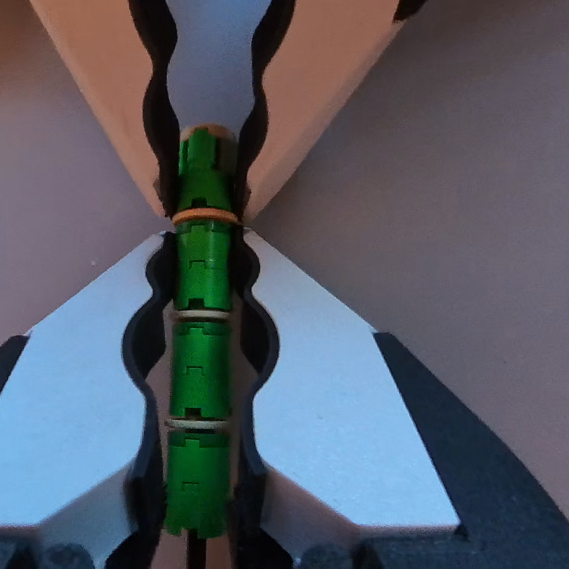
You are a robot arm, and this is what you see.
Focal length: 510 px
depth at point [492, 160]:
14.0 centimetres
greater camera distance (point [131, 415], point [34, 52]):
point [34, 52]
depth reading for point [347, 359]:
9.2 centimetres
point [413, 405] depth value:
8.4 centimetres
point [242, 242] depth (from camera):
12.5 centimetres
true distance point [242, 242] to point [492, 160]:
6.8 centimetres
